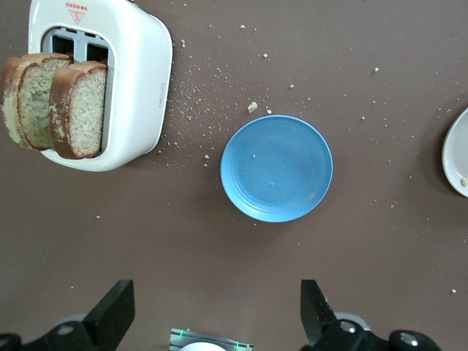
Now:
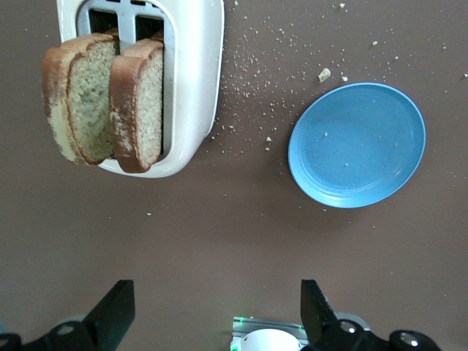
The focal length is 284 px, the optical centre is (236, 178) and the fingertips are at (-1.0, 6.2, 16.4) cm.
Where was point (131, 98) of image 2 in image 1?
[67, 97]
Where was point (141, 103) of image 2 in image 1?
[77, 103]
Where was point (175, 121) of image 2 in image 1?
[111, 124]
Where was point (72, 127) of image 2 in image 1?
[19, 115]
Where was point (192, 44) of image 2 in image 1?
[129, 68]
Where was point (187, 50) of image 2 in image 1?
[124, 72]
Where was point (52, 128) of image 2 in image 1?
[3, 114]
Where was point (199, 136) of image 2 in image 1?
[140, 144]
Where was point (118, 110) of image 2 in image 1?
[55, 104]
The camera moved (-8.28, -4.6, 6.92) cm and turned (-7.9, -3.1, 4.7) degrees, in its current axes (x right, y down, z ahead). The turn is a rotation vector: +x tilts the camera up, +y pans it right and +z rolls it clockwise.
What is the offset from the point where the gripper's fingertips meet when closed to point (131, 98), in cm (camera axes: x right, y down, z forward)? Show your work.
Same point in image 1: (67, 97)
Lens distortion: small
Without the rotation = (67, 97) rotated by (7.9, 3.1, -4.7) degrees = (72, 70)
Parallax in x = 72 - 131 = -59 px
Pixels from centre = 72 - 236 = -164 px
Depth = (focal length × move right - pixels from centre × move ahead) / parallax = (284 × (-8.28) - (-164) × 6.92) / (-59) = (-2351.52 - (-1134.88)) / (-59) = -1216.64 / (-59) = 20.6 cm
Right of the camera = (x - centre x) × depth / focal length = (131 - 236) × 20.6 / 284 = -7.6 cm
Down from the camera = (y - centre y) × depth / focal length = (98 - 178) × 20.6 / 284 = -5.8 cm
From the fingertips = (right, down, depth) - fingertips = (-7.6, -5.8, 20.6) - (-1.0, 6.2, 16.4) = (-6.6, -12.0, 4.2) cm
Would closing now pinch that exact spot? no
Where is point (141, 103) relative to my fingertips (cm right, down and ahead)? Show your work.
Same point in image 1: (77, 103)
Lens distortion: small
Without the rotation = (77, 103) rotated by (7.9, 3.1, -4.7) degrees = (83, 75)
Parallax in x = 83 - 141 = -58 px
Pixels from centre = 83 - 236 = -153 px
Depth = (focal length × move right - pixels from centre × move ahead) / parallax = (284 × (-8.28) - (-153) × 6.92) / (-58) = (-2351.52 - (-1058.76)) / (-58) = -1292.76 / (-58) = 22.3 cm
Right of the camera = (x - centre x) × depth / focal length = (141 - 236) × 22.3 / 284 = -7.5 cm
Down from the camera = (y - centre y) × depth / focal length = (103 - 178) × 22.3 / 284 = -5.9 cm
From the fingertips = (right, down, depth) - fingertips = (-7.5, -5.9, 22.3) - (-1.0, 6.2, 16.4) = (-6.5, -12.1, 5.9) cm
Would closing now pinch that exact spot? no
